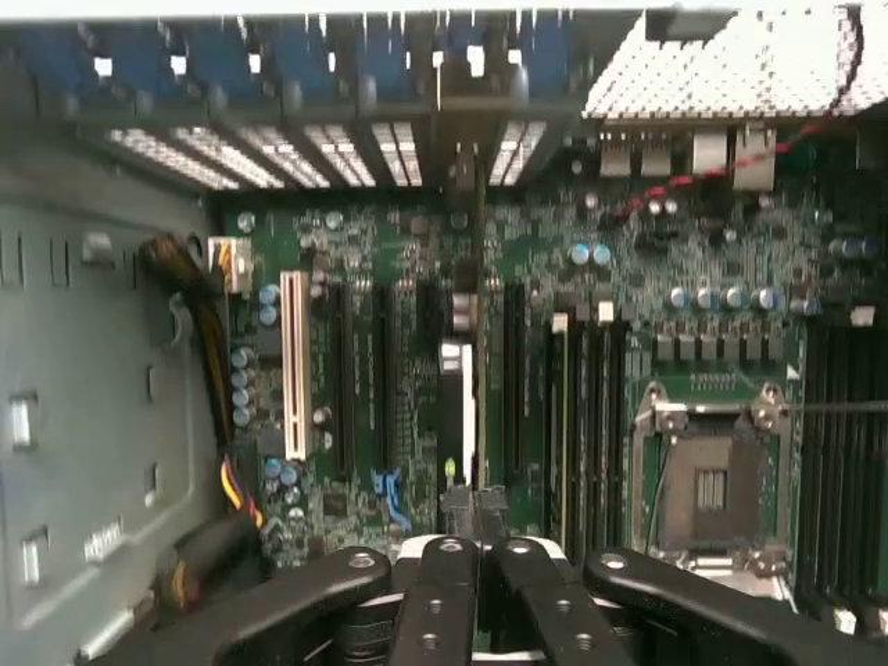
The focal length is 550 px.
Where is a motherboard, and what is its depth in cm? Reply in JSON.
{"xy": [640, 385], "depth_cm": 26.0}
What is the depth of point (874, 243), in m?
0.25
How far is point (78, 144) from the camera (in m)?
0.17
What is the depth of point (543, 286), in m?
0.26
